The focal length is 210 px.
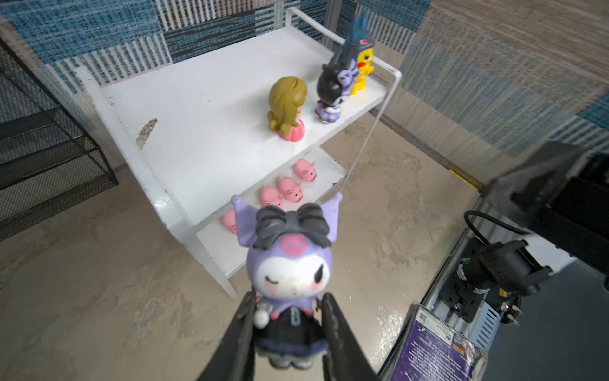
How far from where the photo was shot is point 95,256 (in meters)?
0.454

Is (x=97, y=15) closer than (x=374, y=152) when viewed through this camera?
Yes

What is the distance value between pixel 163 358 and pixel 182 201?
37.3cm

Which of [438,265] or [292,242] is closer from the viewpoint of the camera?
[292,242]

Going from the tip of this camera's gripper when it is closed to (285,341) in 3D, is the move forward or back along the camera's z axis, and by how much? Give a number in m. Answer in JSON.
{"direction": "back", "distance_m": 0.020}

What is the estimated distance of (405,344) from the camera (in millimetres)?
409

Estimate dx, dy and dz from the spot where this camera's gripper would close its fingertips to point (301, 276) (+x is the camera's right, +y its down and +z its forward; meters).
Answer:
(0.004, -0.019, -0.016)

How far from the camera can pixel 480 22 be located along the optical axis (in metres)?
0.501

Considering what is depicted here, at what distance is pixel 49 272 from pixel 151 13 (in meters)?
0.536

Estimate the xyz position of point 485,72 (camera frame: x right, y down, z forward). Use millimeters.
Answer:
(490, -262, 538)

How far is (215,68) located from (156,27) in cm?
32.6

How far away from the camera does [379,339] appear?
1.393 ft

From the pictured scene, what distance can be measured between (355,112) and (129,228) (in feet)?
1.764

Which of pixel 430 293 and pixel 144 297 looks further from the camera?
pixel 430 293

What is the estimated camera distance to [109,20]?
15.87 inches

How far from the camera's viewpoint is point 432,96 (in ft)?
2.159

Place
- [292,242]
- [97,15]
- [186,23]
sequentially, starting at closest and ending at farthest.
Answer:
[292,242] → [97,15] → [186,23]

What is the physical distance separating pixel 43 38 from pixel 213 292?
1.698ft

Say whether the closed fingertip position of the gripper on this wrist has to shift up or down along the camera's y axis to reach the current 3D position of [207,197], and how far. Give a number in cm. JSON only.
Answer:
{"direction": "up", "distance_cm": 4.1}

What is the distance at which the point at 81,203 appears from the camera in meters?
0.512

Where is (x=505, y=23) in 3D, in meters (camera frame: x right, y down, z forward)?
(0.473, -0.333, 0.473)

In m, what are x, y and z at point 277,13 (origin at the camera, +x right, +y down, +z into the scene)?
(-0.043, -0.477, 0.639)

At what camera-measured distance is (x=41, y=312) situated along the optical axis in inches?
15.61

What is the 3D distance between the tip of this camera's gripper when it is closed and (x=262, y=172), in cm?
12.0

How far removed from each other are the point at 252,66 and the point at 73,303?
20.83 inches

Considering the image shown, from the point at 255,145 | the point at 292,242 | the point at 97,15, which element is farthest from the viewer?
the point at 97,15

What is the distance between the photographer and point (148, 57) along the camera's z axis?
1.592 ft
